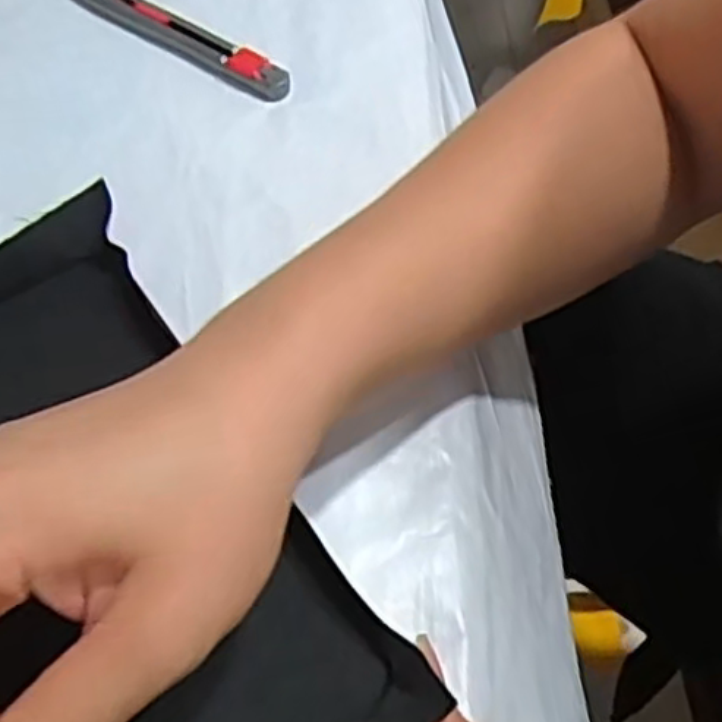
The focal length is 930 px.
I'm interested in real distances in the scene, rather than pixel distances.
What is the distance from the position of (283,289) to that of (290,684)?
0.11 meters

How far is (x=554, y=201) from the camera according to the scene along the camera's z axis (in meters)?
0.30

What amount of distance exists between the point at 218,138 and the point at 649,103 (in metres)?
0.18

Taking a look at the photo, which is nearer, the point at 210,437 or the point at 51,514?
the point at 51,514

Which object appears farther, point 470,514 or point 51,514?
point 470,514

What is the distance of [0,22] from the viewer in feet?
1.43

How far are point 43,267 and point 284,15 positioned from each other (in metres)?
0.20

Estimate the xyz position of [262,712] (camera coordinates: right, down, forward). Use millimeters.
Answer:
(-26, 91, 257)

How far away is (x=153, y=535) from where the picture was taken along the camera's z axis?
0.678 feet

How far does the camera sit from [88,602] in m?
0.21

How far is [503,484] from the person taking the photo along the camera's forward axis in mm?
343

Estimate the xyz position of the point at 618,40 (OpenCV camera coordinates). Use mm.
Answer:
(97, -121, 341)

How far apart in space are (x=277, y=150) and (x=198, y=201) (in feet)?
0.15

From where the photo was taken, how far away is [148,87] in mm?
416

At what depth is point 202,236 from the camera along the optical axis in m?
0.37

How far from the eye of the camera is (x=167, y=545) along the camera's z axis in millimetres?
208

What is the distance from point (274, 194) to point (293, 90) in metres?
0.07

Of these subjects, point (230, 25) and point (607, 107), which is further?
point (230, 25)

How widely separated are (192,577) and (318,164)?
228mm

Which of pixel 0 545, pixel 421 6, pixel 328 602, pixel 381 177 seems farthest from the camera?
pixel 421 6

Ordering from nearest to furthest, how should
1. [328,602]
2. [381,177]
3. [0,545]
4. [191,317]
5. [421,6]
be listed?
[0,545] < [328,602] < [191,317] < [381,177] < [421,6]

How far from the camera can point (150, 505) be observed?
0.21m

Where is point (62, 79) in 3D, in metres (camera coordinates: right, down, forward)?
(-0.139, -0.131, 0.417)
